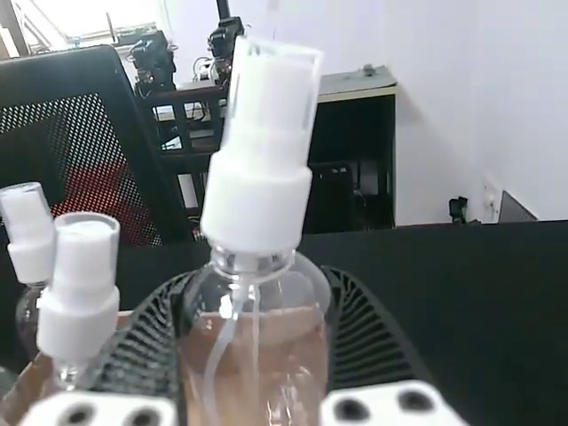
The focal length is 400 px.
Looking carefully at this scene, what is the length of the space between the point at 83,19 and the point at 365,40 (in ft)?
4.83

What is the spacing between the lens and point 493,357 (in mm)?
241

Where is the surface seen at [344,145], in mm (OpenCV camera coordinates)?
(306, -296, 1869)

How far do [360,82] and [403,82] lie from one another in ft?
0.60

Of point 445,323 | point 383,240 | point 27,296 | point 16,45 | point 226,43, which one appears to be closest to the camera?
point 27,296

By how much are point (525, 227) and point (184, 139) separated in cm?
119.4

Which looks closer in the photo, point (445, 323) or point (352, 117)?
point (445, 323)

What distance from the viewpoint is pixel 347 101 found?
1.76 meters

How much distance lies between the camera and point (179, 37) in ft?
6.39

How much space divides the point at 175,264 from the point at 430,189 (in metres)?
1.68

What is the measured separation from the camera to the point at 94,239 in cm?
12.3

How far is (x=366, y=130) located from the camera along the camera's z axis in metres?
1.81

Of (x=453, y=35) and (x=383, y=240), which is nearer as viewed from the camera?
(x=383, y=240)

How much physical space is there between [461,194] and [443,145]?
238mm

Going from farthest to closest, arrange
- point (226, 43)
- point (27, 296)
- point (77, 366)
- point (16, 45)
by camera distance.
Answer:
point (16, 45) > point (226, 43) > point (27, 296) > point (77, 366)

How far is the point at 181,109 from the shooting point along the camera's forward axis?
1.32m

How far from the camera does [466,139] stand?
66.84 inches

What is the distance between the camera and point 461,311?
0.909 feet

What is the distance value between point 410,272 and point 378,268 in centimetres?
2.5

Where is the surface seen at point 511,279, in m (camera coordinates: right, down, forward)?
(0.172, 0.052, 0.299)

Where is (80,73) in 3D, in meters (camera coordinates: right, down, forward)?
(-0.180, -0.123, 0.368)

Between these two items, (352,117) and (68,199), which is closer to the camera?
(68,199)

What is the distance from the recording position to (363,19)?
5.989 feet
